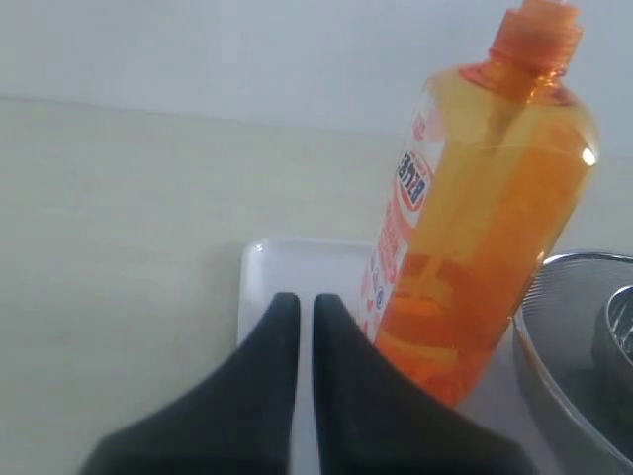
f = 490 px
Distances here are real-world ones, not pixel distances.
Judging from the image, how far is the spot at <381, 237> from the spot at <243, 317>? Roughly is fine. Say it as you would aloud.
Thirteen centimetres

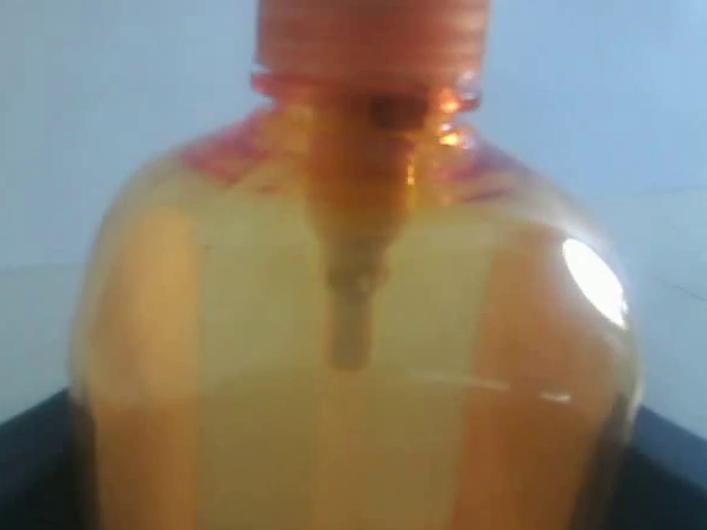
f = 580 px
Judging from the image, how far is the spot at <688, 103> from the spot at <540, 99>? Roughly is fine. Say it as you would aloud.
Twenty-eight centimetres

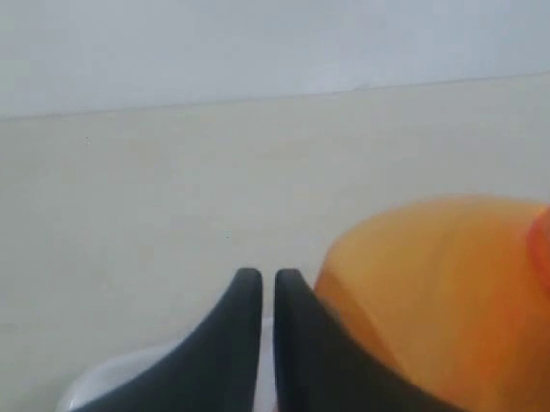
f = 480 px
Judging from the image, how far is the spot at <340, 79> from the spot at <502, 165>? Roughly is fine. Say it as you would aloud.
Twenty centimetres

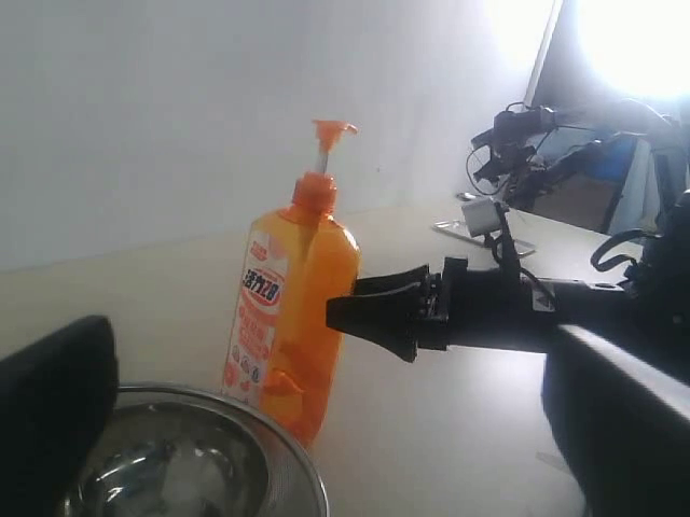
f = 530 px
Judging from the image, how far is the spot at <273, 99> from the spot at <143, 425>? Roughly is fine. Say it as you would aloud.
Seventy-two centimetres

